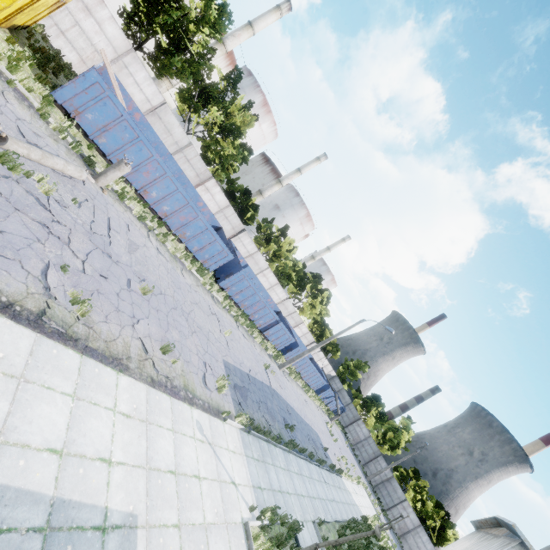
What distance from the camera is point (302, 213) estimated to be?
210 ft

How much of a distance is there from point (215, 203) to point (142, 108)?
8.18m

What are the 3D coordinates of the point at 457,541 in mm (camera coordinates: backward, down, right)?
(-23000, 22317, 15273)

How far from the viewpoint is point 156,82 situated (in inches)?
1577

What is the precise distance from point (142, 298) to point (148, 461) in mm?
5152

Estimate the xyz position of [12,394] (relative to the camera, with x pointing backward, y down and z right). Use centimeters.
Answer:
(-437, 189, -417)

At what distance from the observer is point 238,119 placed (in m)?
22.3

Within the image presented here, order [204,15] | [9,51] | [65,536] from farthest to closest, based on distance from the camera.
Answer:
[204,15] > [9,51] > [65,536]

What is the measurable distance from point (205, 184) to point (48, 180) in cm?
1527

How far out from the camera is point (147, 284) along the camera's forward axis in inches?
384

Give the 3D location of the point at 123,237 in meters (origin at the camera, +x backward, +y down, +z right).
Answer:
(-10.69, -1.45, -5.89)

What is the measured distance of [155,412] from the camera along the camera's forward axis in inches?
282

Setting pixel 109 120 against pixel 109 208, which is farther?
pixel 109 120

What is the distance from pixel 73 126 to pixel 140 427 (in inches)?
505

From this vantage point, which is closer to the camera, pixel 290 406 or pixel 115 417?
pixel 115 417

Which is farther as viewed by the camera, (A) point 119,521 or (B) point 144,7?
(B) point 144,7

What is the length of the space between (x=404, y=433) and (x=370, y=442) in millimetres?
5757

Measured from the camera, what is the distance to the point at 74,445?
482 centimetres

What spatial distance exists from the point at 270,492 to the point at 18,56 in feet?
62.5

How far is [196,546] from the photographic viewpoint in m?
6.06

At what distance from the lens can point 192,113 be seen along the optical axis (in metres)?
22.5

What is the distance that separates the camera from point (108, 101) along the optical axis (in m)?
11.9

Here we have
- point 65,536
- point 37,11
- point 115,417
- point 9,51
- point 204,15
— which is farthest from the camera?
point 204,15
